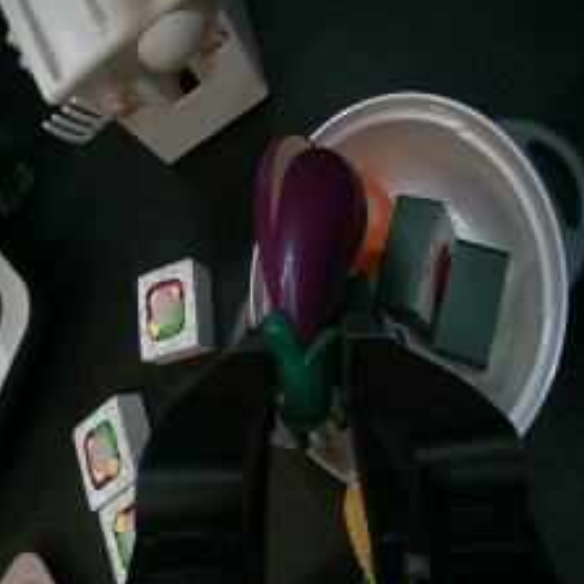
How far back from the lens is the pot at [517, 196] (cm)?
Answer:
15.0 cm.
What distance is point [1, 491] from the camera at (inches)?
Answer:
10.5 in.
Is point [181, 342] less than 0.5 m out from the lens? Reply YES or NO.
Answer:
YES.
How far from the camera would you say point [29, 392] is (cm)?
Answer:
26.9 cm.
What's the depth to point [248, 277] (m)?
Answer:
0.229 m.
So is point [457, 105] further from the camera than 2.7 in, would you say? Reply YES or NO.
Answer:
YES.
